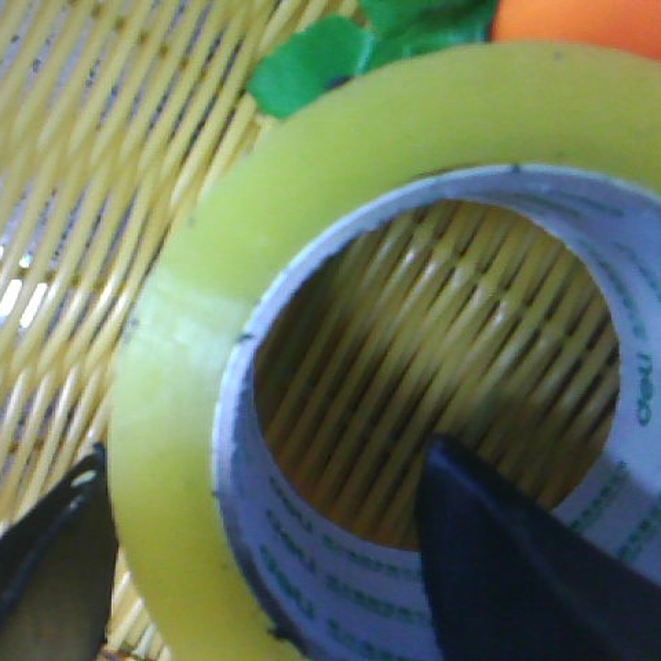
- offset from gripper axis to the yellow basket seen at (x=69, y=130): left by 3.3 centimeters, then up by 6.0 centimeters
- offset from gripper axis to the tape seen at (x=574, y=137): right by 3.8 centimeters, then up by 6.2 centimeters
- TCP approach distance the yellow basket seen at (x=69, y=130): 2.1 centimeters
